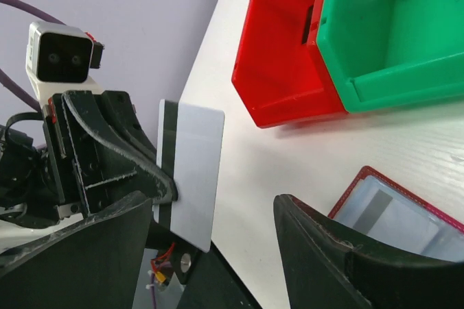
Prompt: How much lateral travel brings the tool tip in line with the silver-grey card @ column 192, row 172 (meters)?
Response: left by 0.012 meters

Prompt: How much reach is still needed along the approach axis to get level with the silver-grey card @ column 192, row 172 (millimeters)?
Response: around 29 millimeters

